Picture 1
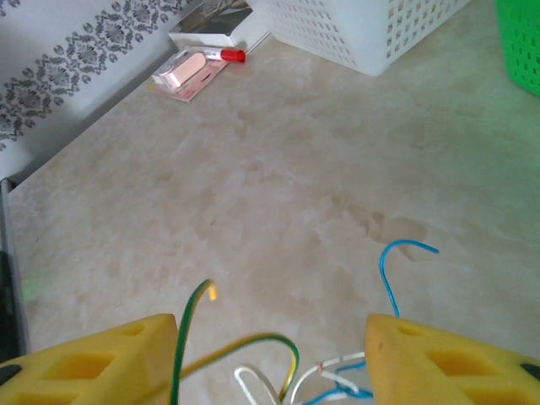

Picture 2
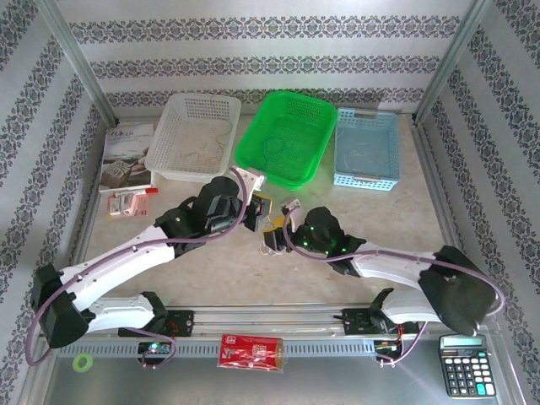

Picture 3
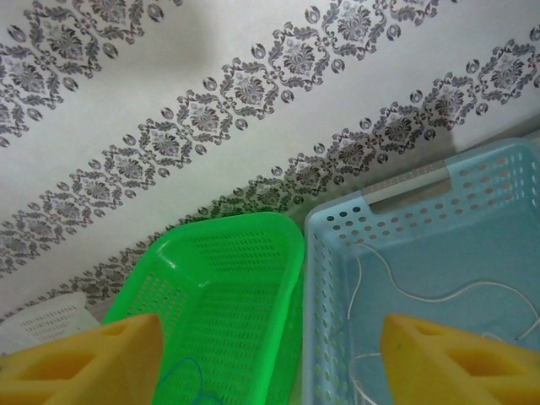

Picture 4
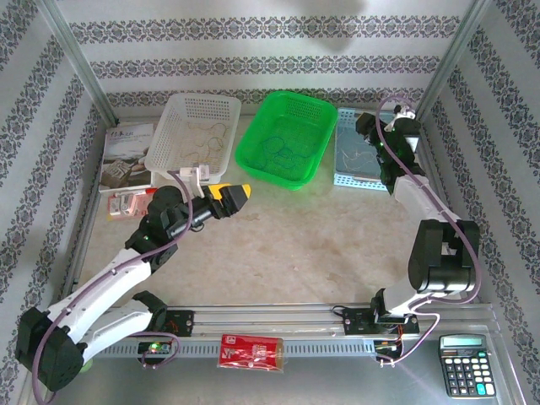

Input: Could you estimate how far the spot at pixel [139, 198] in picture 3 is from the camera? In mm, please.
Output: 436 mm
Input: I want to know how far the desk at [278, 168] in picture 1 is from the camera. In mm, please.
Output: 305 mm
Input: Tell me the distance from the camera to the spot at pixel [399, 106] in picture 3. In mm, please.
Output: 367 mm
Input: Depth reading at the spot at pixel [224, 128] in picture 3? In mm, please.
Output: 376 mm
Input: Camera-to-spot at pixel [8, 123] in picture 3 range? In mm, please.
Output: 359 mm
